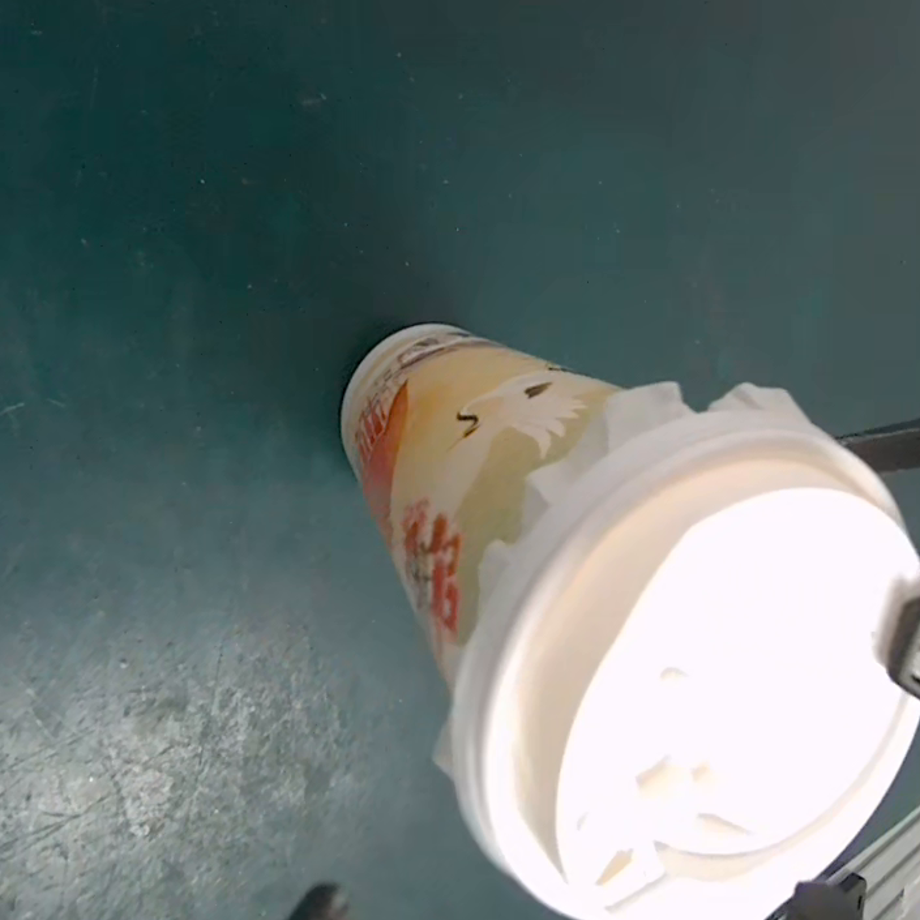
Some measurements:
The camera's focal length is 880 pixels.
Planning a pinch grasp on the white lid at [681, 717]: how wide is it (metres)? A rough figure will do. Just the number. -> 0.08
